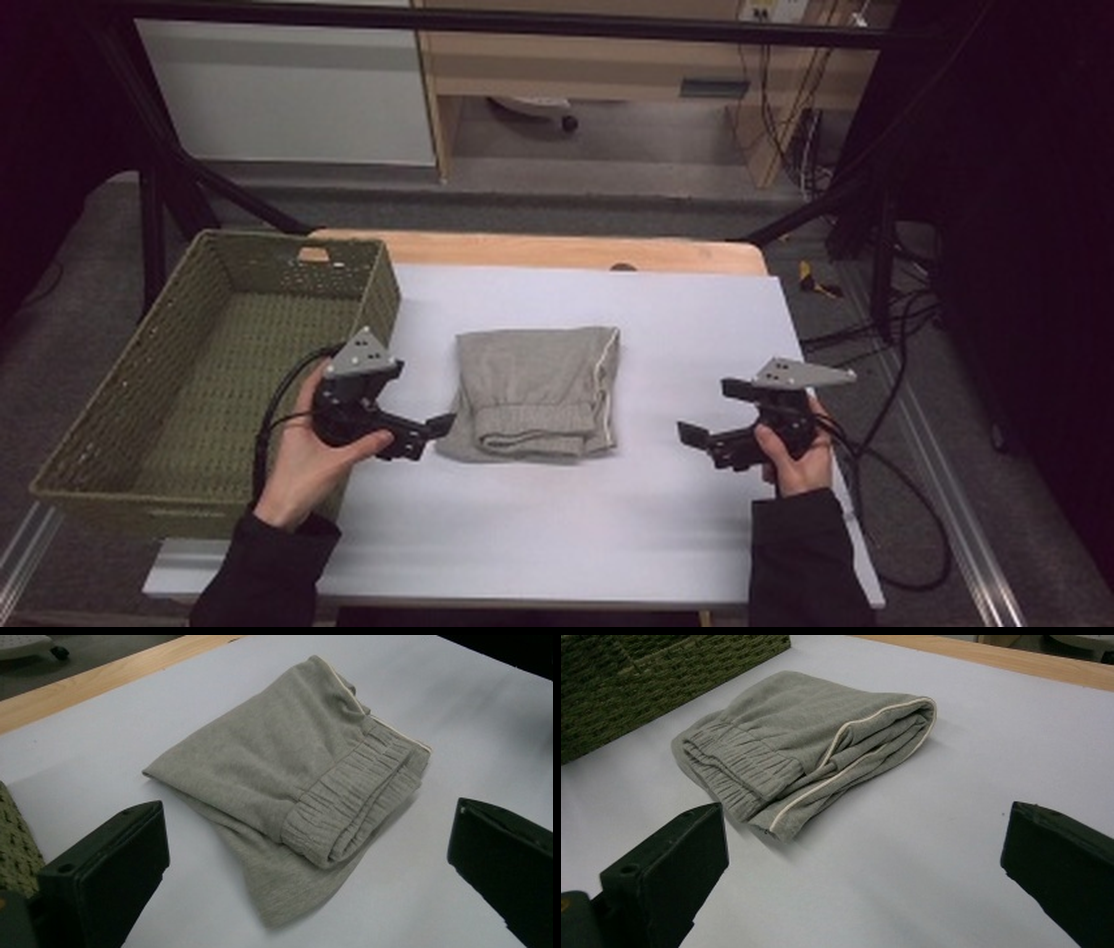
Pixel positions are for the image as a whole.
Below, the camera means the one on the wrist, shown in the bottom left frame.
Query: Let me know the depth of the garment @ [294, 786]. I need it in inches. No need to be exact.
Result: 10
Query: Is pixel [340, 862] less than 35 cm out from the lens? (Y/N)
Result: Y
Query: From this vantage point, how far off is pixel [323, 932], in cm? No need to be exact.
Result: 20
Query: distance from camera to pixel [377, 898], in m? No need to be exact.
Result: 0.22
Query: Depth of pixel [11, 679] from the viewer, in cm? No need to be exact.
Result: 136
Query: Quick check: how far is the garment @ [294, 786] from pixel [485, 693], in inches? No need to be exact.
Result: 13
